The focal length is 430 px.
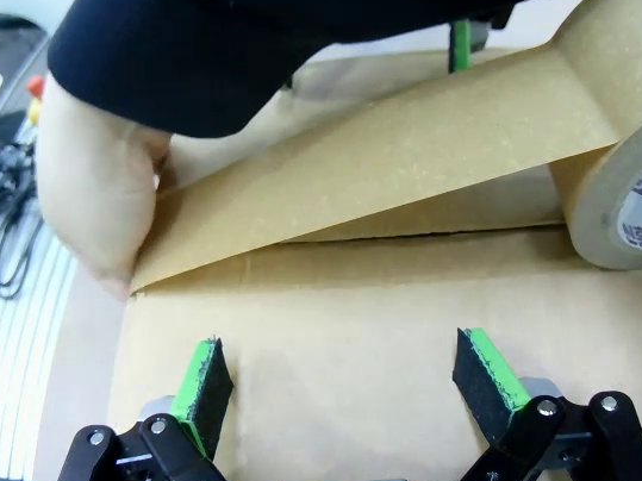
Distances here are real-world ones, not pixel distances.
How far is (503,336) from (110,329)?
11.05 inches

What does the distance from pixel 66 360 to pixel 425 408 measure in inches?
11.59

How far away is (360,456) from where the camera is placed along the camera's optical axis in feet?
0.42

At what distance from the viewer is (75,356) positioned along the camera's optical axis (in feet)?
0.98

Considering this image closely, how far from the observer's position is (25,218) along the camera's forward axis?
0.59m

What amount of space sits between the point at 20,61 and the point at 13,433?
9.983 ft

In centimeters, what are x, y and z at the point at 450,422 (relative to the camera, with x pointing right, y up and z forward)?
(4.2, -5.9, 12.9)

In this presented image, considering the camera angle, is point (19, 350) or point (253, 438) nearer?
point (253, 438)

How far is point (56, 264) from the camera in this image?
20.75 inches

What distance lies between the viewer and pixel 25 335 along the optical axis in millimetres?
482

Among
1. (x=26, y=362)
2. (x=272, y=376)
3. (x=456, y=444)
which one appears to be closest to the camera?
(x=456, y=444)

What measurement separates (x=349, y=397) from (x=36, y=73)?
3.04 metres

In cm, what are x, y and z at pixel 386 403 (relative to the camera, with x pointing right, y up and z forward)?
(2.2, -5.4, 13.6)

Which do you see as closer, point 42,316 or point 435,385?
point 435,385

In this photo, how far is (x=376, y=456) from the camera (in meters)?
0.13

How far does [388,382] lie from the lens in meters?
0.14

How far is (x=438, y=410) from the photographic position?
132 mm

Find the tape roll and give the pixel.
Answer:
(640, 149)
